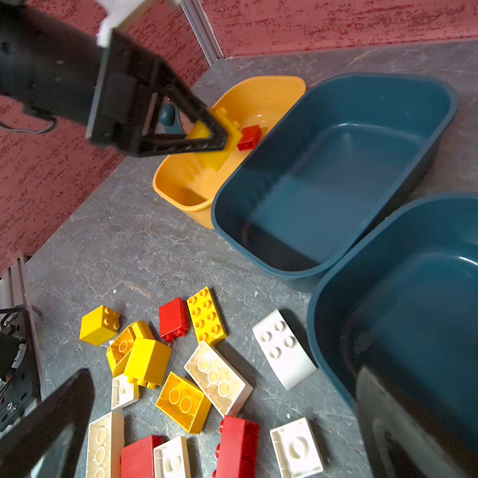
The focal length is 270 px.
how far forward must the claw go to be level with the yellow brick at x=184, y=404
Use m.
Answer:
0.100 m along the approach axis.
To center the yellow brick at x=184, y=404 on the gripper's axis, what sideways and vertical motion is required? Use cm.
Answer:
Go 3.3 cm left and 16.7 cm down.
